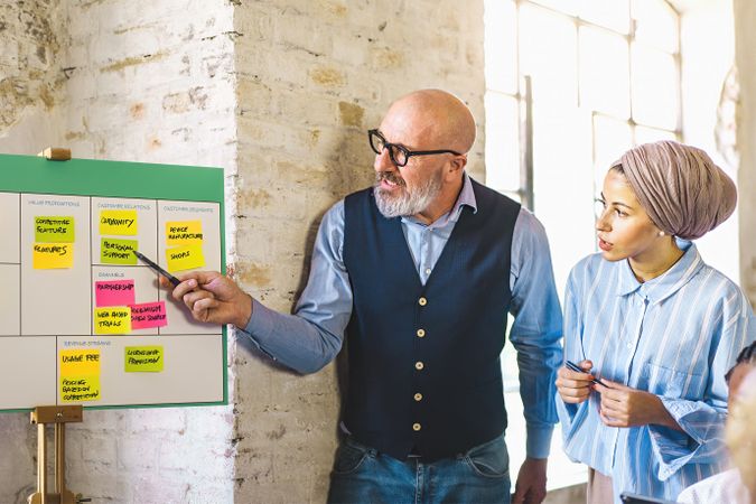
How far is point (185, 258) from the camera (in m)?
2.324
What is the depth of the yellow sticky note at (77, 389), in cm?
217.2
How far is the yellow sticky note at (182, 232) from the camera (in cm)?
232.7
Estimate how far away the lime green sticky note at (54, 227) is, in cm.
218.8
